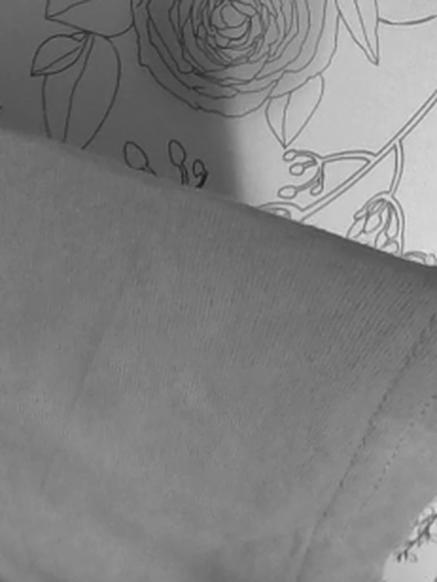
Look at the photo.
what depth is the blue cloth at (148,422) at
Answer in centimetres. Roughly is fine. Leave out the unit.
14
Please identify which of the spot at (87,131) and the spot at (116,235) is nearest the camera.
spot at (116,235)
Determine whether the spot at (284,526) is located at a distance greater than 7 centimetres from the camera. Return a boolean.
True
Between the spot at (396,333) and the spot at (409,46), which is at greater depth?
spot at (409,46)
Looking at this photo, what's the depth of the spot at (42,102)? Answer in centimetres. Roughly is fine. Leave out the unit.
14
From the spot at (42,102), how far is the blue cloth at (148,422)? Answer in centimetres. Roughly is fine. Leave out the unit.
7
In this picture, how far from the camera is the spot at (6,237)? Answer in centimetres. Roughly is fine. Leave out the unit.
13
